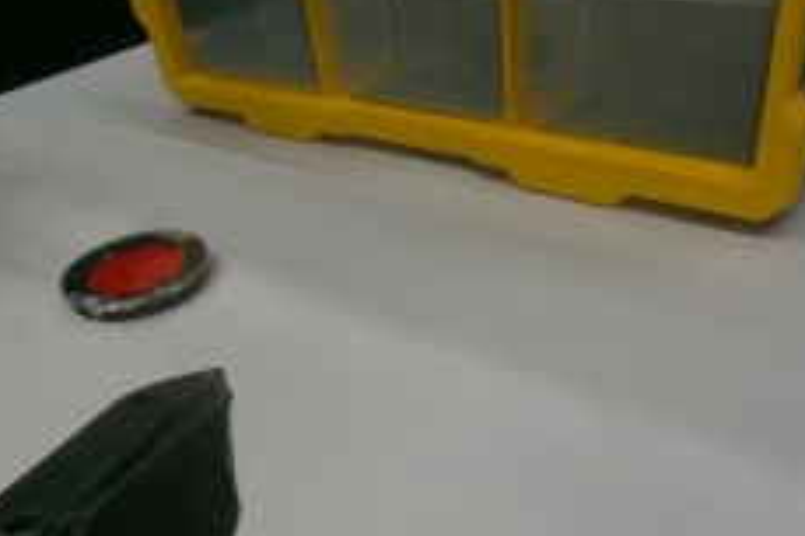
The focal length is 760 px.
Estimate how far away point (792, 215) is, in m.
0.33
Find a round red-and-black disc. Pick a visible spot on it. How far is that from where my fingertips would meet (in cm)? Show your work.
Where the fingertips would meet: pixel (535, 414), depth ~ 11.2 cm
Round red-and-black disc: pixel (145, 275), depth ~ 31.9 cm
Forward = object depth - fingertip depth = 31.9 - 11.2 = 20.7 cm
Right of the fingertips ~ -14.7 cm
Down from the fingertips ~ -4.6 cm
Total distance = sqrt(forward**2 + right**2 + down**2) = sqrt(20.7**2 + (-14.7)**2 + (-4.6)**2) = 25.8 cm
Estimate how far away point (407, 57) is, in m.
0.38
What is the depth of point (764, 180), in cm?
30.2
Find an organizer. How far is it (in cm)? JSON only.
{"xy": [628, 75], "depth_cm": 32.3}
